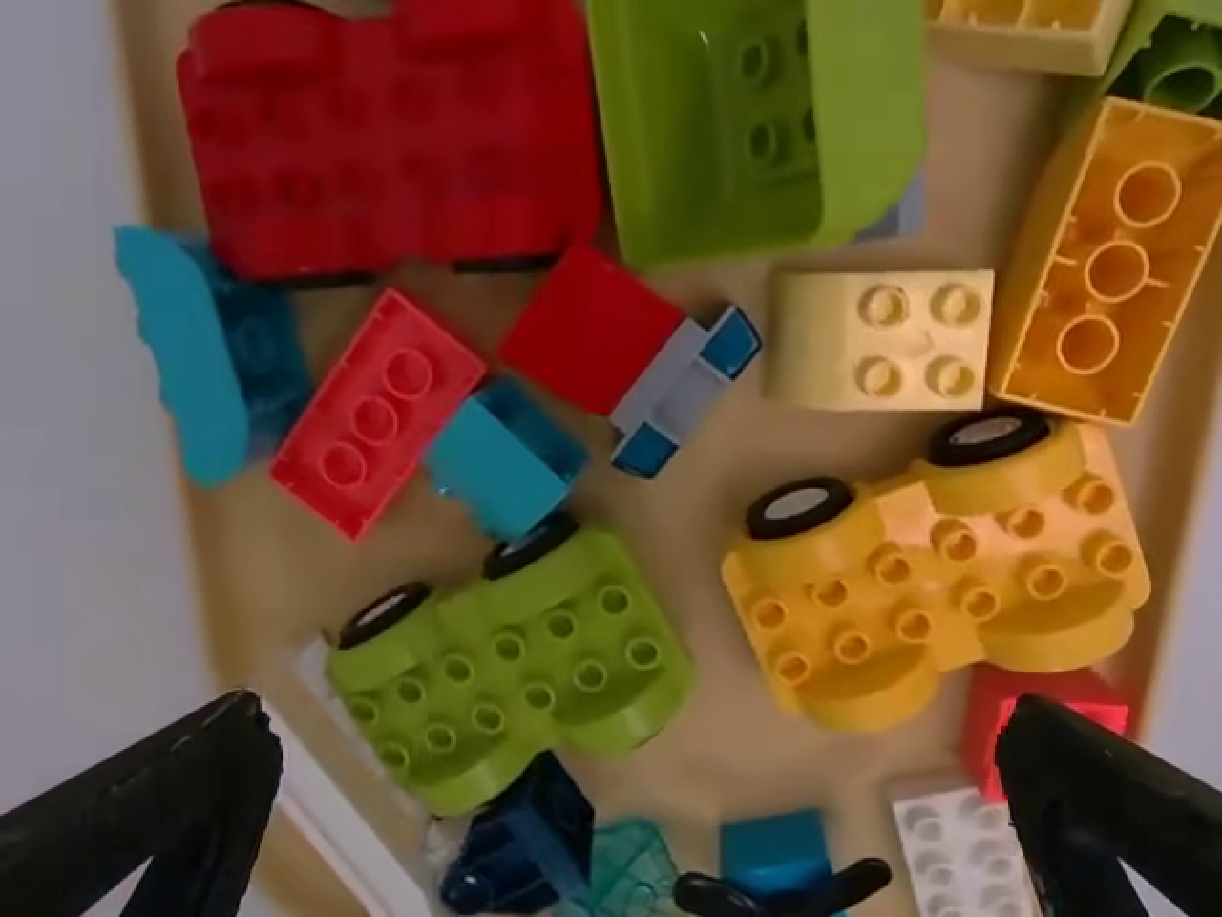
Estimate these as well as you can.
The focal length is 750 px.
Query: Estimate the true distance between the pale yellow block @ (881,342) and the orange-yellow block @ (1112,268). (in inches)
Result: 2.0
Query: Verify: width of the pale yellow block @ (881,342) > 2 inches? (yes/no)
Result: no
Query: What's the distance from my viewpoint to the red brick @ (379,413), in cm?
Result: 19.7
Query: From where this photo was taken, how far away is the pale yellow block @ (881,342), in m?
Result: 0.171
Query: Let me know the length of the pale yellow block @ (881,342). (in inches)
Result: 1.9
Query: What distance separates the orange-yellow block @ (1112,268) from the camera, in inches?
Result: 6.4
